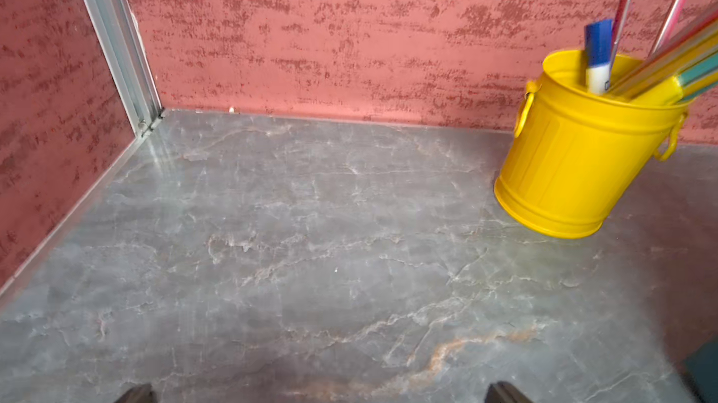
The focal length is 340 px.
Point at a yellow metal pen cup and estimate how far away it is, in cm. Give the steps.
Pixel: (584, 143)
Edge pixels: (545, 233), (610, 97)
Size in the image = sqrt((610 - 545)^2 + (233 - 97)^2) = 151 px
True size: about 11.2 cm
Depth = focal length * true size / size in the image = 340 * 11.2 / 151 = 25.2 cm
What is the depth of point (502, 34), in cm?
37.8
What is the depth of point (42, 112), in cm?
33.7
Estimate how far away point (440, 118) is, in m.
0.450
